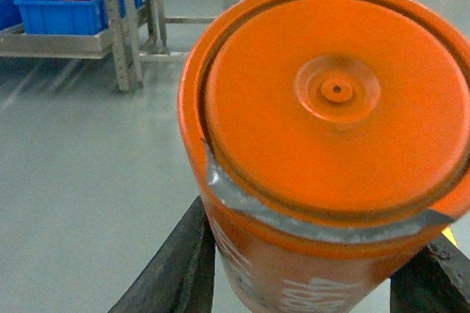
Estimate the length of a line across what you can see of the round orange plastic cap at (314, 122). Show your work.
Real size ~ 4.7 cm
Edges: (222, 13), (420, 249)
Size in the image = sqrt((420 - 222)**2 + (249 - 13)**2) = 308 px
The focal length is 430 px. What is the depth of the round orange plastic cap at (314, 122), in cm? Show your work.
Distance from the camera = focal length * real size / size in the image = 430 * 4.7 / 308 = 6.6 cm
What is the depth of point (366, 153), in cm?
6.3
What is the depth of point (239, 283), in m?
0.088
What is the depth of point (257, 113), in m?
0.064
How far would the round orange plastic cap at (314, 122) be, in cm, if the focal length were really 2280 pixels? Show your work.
Distance from the camera = focal length * real size / size in the image = 2280 * 4.7 / 308 = 34.8 cm
